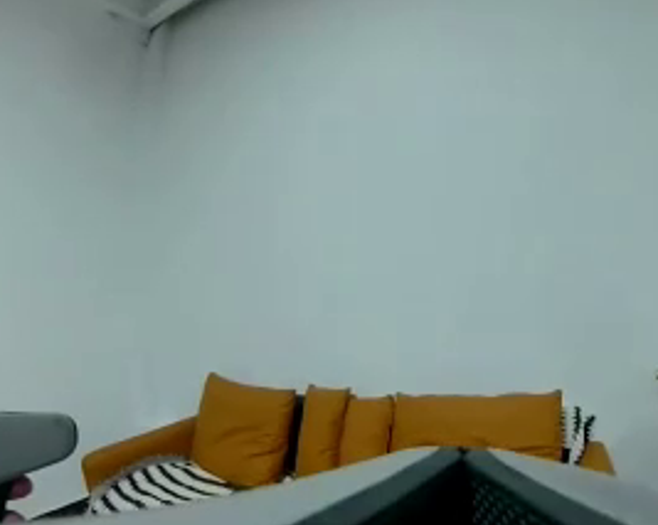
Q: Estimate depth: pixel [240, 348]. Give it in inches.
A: 65 in.
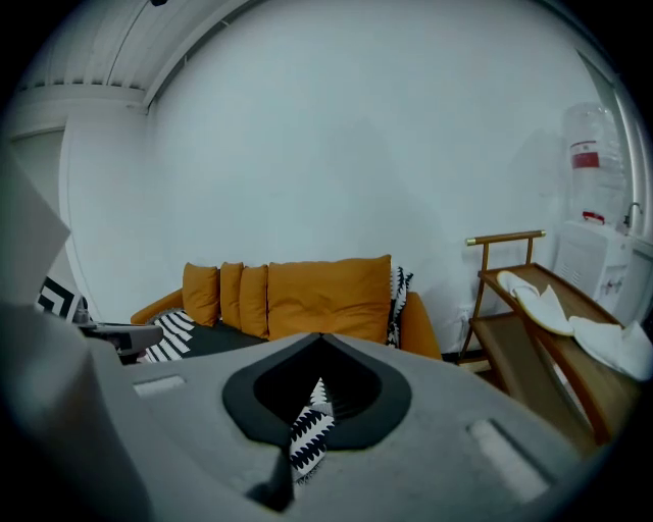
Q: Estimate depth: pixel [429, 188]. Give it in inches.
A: 19 in.
